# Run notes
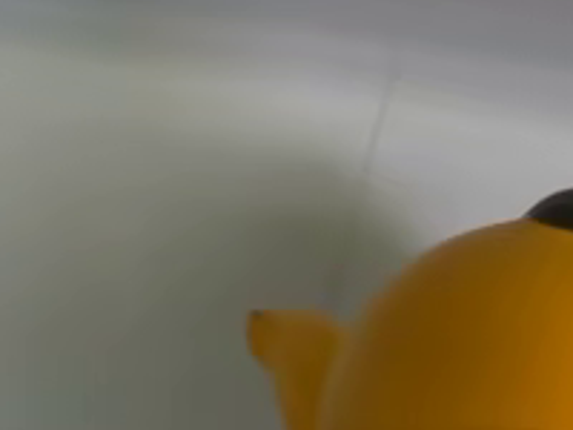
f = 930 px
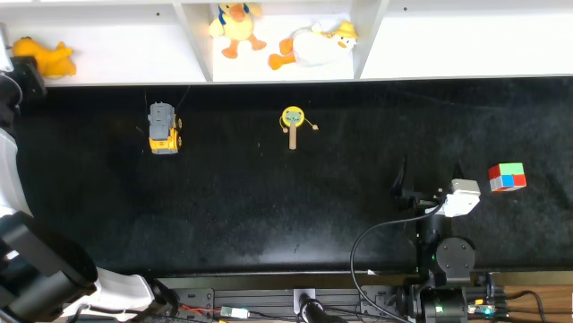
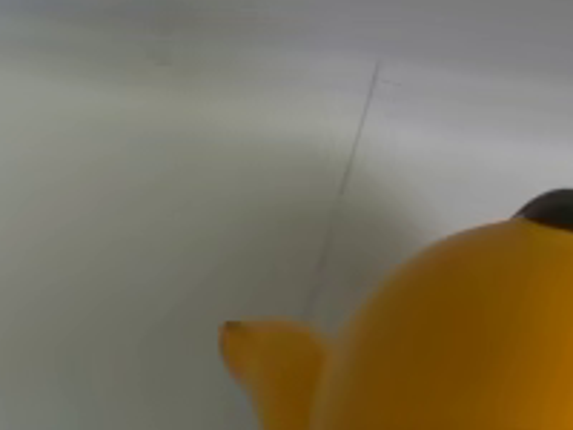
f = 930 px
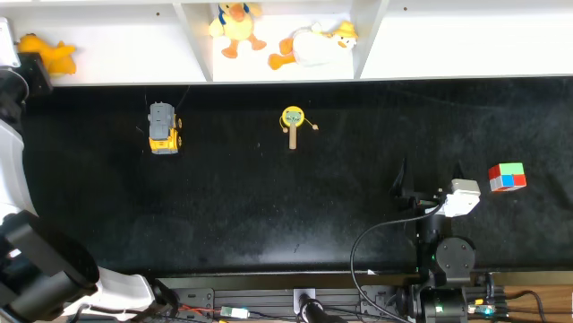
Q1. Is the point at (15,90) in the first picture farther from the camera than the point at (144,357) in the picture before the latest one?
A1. Yes

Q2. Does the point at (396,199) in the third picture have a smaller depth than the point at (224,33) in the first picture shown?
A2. Yes

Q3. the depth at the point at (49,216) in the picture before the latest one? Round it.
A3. Approx. 0.25 m

